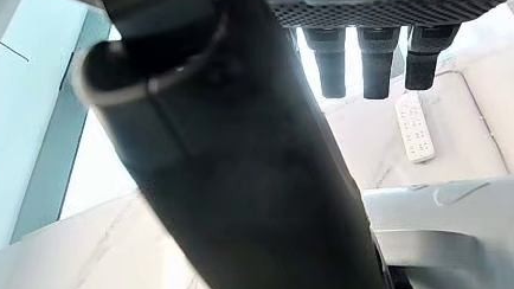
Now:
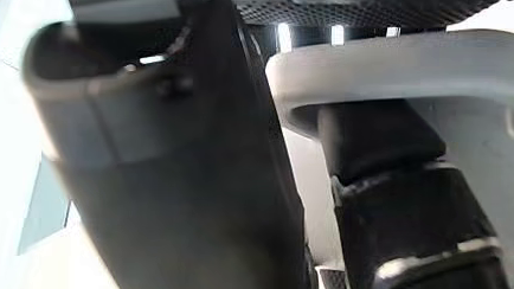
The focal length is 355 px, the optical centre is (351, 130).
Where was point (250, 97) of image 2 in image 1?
on the gripper
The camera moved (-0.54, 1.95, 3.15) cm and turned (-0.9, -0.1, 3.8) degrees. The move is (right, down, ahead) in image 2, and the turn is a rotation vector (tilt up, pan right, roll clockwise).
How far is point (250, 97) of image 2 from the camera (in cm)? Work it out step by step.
In image 1: it moves with the camera, so can't triangulate
Depth ≈ 5.5 cm
